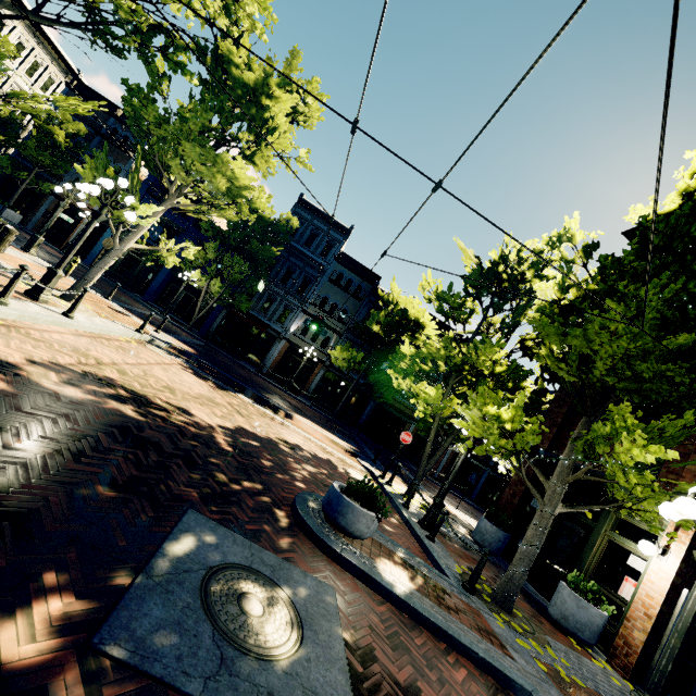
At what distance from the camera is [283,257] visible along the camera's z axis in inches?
1164

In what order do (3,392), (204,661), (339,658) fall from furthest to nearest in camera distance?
(3,392) > (339,658) > (204,661)

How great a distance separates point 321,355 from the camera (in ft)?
97.0

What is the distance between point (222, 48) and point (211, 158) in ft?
8.47

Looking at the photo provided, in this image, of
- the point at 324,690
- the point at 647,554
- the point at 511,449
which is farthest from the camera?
the point at 647,554

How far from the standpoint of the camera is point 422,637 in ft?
14.8

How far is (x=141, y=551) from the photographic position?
3109mm

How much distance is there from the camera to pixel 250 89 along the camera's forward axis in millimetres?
9523

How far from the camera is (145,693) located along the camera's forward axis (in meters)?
2.09

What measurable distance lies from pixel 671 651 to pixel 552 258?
12.0m

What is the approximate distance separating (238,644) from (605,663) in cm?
909

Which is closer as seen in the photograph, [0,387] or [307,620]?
[307,620]

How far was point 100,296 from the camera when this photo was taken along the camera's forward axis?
15.3 m

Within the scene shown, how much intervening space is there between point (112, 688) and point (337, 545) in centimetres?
358

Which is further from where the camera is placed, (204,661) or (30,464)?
(30,464)

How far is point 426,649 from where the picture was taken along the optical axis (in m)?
4.29

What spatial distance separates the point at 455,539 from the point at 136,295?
25.2 metres

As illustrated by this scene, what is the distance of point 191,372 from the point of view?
1200 centimetres

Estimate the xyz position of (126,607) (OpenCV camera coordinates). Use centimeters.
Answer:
(-160, 187, 251)

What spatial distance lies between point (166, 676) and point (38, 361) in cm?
544

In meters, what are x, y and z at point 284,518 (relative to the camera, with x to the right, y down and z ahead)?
(-1.00, 2.67, 5.45)

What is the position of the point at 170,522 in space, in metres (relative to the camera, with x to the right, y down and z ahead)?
(-1.90, 1.87, 3.72)

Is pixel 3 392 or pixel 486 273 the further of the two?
pixel 486 273
